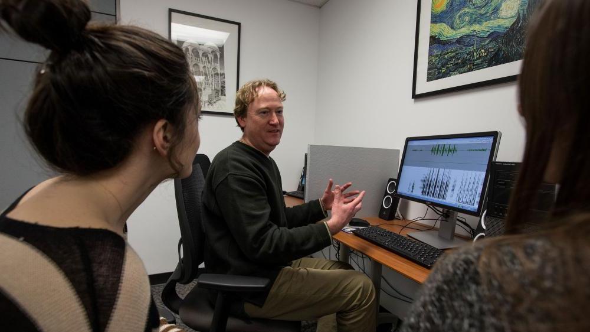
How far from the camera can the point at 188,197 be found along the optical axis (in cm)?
130

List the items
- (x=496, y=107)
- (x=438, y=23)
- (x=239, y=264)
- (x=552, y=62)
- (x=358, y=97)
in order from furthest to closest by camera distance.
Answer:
1. (x=358, y=97)
2. (x=438, y=23)
3. (x=496, y=107)
4. (x=239, y=264)
5. (x=552, y=62)

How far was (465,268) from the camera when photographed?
14.5 inches

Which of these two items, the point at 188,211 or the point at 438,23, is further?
the point at 438,23

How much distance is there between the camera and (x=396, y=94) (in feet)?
6.56

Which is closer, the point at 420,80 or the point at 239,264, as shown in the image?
the point at 239,264

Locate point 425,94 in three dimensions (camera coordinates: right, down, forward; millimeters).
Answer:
(756, -415, 1774)

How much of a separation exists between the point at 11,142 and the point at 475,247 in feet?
8.64

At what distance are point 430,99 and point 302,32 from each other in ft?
5.11

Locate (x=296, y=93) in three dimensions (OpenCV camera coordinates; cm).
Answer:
(1, -68, 287)

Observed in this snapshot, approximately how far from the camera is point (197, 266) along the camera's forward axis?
1.27 meters

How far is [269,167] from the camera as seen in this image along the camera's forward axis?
1.45 metres

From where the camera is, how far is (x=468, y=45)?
154 cm

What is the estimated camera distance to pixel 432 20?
5.67 feet

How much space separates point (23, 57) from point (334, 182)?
215cm

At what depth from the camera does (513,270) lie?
13.3 inches

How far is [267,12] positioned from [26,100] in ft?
8.19

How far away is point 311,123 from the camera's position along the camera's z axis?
2959 mm

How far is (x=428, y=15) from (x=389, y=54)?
0.34m

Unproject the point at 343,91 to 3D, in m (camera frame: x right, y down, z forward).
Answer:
(0.40, -0.61, 2.54)

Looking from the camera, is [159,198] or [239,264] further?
[159,198]

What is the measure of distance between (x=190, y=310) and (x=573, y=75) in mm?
1260

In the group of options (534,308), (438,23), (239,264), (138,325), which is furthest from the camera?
(438,23)
